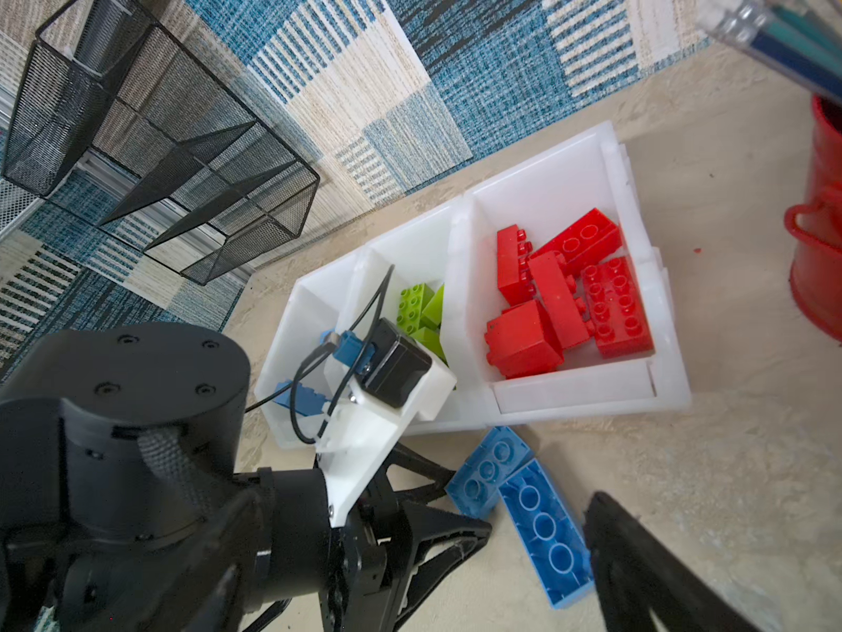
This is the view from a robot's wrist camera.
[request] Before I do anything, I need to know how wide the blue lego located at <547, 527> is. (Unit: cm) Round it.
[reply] approximately 3 cm
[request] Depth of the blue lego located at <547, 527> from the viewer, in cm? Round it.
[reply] approximately 20 cm
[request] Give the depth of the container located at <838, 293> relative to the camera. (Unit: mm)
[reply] approximately 165 mm
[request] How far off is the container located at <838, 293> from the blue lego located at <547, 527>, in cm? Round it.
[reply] approximately 18 cm
